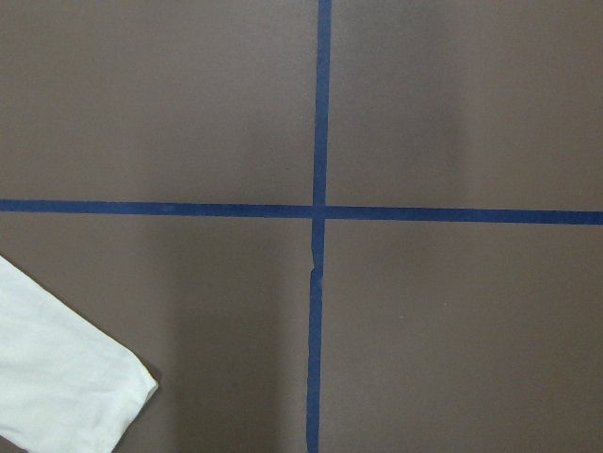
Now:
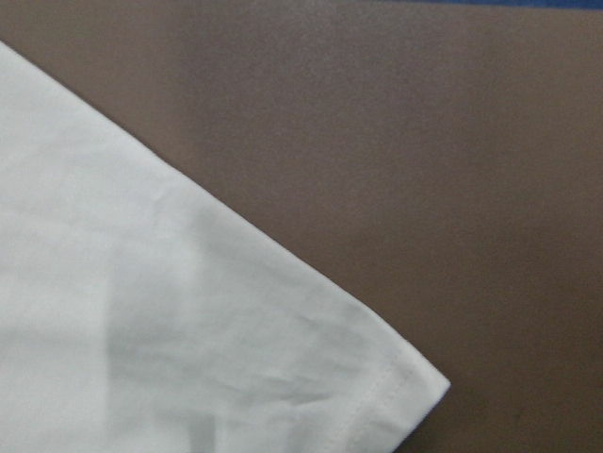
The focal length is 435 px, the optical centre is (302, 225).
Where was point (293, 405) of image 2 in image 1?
[99, 393]
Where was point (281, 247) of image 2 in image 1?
[92, 324]
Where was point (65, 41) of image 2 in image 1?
[1, 234]
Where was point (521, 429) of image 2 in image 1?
[199, 404]
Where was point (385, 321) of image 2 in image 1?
[140, 356]
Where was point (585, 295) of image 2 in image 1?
[225, 344]
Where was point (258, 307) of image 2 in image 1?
[84, 351]
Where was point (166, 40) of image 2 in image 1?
[43, 233]
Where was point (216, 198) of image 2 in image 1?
[66, 302]
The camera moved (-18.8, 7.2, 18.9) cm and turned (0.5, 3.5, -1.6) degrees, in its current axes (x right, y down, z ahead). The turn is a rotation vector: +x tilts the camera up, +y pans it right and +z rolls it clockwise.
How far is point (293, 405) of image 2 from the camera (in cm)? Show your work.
Same point in image 1: (99, 393)
Lens distortion: small
Corrected for the turn = (99, 393) rotated by (-0.5, -3.5, 1.6) degrees = (60, 396)
Shift in x = 60 − 293 = -233 px
Pixels from centre = 60 − 302 = -242 px
Depth = (focal length × move right − pixels from centre × move ahead) / shift = (435 × (-18.8) − (-242) × 18.9) / (-233) = (-8178 − (-4573.8)) / (-233) = -3604.2 / (-233) = 15.5 cm
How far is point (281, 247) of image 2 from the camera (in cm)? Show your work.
Same point in image 1: (92, 324)
Lens distortion: small
Corrected for the turn = (92, 324) rotated by (-0.5, -3.5, 1.6) degrees = (55, 325)
Shift in x = 55 − 281 = -226 px
Pixels from centre = 55 − 302 = -247 px
Depth = (focal length × move right − pixels from centre × move ahead) / shift = (435 × (-18.8) − (-247) × 18.9) / (-226) = (-8178 − (-4668.3)) / (-226) = -3509.7 / (-226) = 15.5 cm
